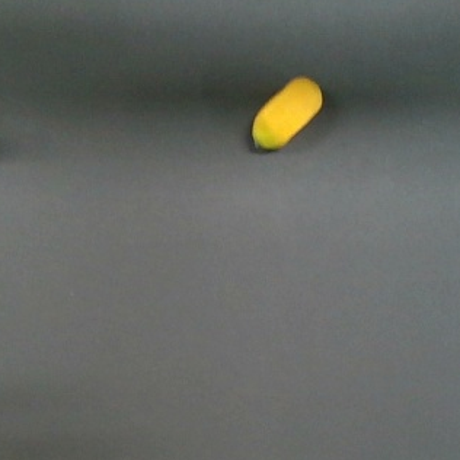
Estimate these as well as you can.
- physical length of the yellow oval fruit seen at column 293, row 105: 8.7 cm.
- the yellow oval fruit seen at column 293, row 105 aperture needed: 4.3 cm.
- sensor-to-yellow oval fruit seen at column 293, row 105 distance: 57.1 cm.
